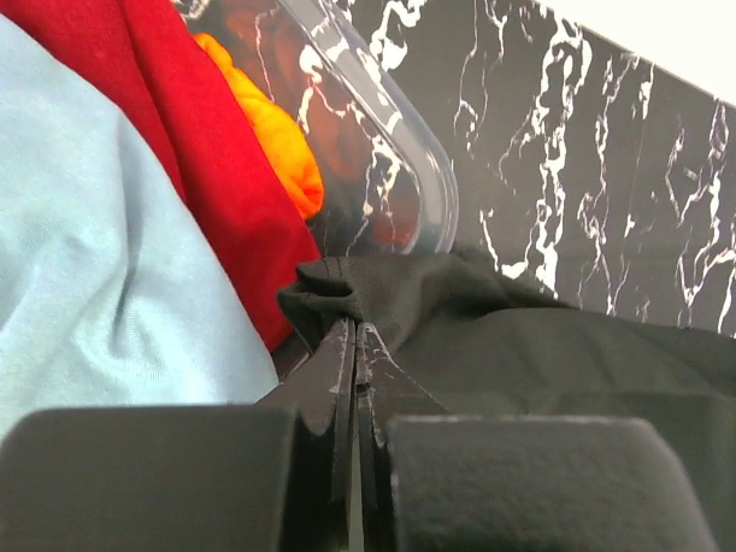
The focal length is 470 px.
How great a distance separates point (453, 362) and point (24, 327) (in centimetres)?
22.5

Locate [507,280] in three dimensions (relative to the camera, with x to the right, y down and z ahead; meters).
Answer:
(0.094, 0.003, 0.318)

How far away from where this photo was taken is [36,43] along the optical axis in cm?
13.8

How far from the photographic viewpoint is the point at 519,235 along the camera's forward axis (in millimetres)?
325

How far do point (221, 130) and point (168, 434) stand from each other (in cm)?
18.1

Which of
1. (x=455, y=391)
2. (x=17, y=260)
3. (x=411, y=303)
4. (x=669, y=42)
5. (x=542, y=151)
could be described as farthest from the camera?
(x=669, y=42)

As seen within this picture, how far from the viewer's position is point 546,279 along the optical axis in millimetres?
334

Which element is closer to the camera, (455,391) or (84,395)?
(84,395)

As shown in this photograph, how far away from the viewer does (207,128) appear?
18.9 cm

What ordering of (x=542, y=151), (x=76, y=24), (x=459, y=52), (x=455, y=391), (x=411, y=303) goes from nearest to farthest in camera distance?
(x=76, y=24)
(x=411, y=303)
(x=455, y=391)
(x=459, y=52)
(x=542, y=151)

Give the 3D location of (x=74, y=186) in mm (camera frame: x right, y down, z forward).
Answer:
(-84, -26, 132)

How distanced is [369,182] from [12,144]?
0.188 metres

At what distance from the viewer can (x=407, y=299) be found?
0.220 m

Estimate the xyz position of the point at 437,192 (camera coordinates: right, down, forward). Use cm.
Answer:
(4.5, -5.4, 30.2)

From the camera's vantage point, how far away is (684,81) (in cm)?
38.2

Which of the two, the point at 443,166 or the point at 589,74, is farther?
the point at 589,74

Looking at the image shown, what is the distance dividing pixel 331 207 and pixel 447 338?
0.108 m

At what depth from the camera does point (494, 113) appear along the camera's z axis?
31.7 cm

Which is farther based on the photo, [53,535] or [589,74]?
[589,74]

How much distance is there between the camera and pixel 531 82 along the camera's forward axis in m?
0.328

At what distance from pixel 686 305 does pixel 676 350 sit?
0.054 metres

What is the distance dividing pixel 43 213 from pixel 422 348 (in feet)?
0.698

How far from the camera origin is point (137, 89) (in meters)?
0.167
